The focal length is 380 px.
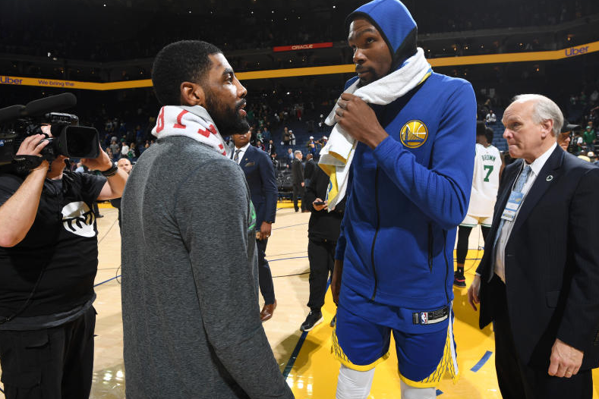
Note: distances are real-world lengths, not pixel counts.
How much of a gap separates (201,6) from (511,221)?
27.1 m

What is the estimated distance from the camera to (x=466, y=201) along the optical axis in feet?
4.51

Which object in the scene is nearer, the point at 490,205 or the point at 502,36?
the point at 490,205

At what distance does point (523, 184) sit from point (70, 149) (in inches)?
92.0

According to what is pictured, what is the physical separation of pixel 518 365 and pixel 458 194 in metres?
1.14

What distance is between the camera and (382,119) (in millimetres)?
1504

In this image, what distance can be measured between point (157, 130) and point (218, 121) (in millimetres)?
183

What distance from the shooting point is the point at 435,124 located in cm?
141

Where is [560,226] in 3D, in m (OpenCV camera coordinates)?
(1.20, 0.12, 1.68)

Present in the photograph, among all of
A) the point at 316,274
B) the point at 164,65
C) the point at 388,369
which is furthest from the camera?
the point at 316,274

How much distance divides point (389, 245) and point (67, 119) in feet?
5.58

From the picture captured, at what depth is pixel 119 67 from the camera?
28677 millimetres

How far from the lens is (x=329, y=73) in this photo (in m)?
26.5

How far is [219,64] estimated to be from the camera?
1151 millimetres

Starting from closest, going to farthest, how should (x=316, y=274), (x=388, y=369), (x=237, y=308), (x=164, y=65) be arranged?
(x=237, y=308) < (x=164, y=65) < (x=388, y=369) < (x=316, y=274)

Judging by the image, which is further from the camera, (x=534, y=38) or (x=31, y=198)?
(x=534, y=38)

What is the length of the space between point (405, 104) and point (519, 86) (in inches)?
1126

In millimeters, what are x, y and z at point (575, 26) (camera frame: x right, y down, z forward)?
(17404, -10875, 22499)

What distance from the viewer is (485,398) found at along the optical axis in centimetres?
272

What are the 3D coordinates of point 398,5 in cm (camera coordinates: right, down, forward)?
(40, -78, 146)

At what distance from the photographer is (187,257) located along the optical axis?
3.20 feet

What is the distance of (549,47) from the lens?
76.6ft

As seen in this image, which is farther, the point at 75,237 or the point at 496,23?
the point at 496,23
